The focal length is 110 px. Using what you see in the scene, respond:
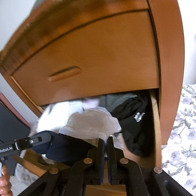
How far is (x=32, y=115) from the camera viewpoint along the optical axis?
1334mm

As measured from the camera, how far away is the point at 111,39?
0.153 metres

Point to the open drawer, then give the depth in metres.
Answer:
[155,127], 0.175 metres

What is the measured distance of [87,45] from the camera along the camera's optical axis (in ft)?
0.553

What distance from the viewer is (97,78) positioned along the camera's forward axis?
214mm

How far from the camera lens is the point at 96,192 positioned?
0.341ft

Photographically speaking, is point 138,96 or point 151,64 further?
point 138,96

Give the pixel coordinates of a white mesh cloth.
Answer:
(93,124)

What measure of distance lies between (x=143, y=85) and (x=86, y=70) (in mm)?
113

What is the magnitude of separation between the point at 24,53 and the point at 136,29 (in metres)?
0.230

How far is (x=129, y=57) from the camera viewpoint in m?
0.167

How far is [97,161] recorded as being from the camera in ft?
0.252

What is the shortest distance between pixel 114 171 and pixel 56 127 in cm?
24.6

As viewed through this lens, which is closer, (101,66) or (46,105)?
(101,66)

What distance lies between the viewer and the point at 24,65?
0.221 m

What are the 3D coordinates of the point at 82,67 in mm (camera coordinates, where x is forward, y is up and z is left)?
(203, 59, 30)

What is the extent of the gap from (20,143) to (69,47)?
17.6 centimetres

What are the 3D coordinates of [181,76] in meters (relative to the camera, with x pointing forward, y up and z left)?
(0.149, 0.043, -0.146)

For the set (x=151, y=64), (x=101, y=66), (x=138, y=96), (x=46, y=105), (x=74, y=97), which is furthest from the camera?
(x=46, y=105)
